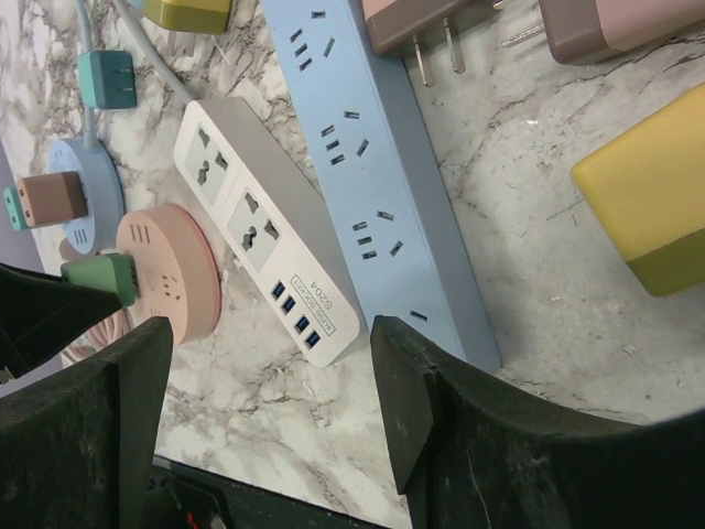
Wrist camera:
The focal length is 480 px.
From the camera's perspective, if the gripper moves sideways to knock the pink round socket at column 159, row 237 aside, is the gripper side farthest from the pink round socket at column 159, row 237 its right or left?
right

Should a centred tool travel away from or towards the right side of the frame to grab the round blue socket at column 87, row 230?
away from

